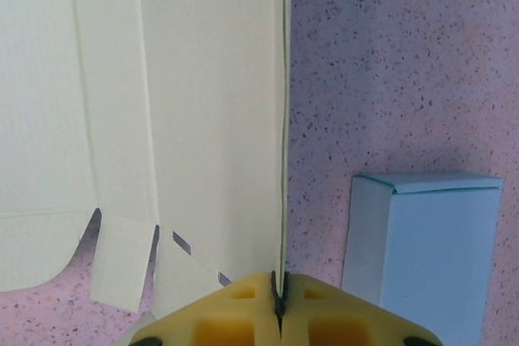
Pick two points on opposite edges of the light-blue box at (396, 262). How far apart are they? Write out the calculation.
Actual span ~ 11.2 cm
Opposite edges: (345, 256), (488, 275)
Apparent span = sqrt((488 - 345)**2 + (275 - 256)**2) = 144 px
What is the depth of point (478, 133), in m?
0.326
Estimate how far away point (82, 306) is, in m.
0.229
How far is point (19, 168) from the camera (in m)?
0.188
